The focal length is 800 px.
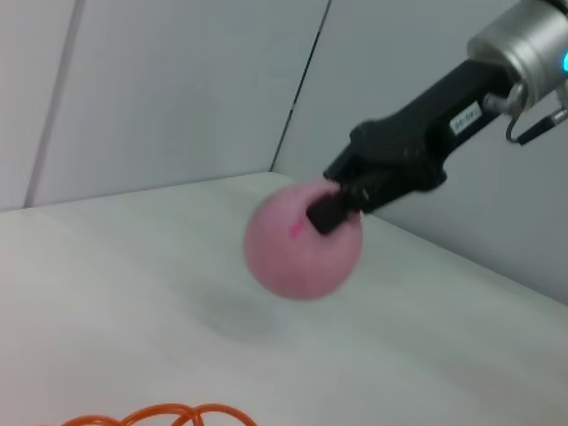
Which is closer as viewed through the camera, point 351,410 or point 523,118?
point 351,410

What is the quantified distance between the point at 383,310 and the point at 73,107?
0.956ft

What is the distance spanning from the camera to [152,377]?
1.495 feet

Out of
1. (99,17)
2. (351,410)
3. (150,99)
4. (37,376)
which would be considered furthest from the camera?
(150,99)

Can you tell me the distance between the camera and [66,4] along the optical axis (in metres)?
0.559

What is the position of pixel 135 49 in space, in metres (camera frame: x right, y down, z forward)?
(-0.118, -0.131, 0.643)

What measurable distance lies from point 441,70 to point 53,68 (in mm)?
441

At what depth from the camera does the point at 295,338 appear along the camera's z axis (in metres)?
0.560

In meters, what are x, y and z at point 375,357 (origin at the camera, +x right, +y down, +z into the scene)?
(0.064, 0.102, 0.572)

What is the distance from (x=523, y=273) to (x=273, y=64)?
0.347 m

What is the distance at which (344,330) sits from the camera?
0.598 metres

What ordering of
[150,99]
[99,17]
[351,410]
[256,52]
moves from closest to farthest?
[351,410] → [99,17] → [150,99] → [256,52]

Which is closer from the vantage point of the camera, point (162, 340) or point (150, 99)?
point (162, 340)

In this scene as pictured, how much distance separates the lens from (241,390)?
473mm

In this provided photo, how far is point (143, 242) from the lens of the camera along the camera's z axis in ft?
2.054

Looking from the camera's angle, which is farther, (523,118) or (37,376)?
(523,118)

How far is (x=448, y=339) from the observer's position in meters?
0.647

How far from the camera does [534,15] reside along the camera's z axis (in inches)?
18.36

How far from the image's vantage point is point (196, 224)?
0.700 m

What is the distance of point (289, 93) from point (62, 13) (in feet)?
1.242

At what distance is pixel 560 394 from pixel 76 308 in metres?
0.367

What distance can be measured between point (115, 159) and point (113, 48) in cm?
10.5

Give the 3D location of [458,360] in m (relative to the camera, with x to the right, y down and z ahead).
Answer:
(0.132, 0.112, 0.615)
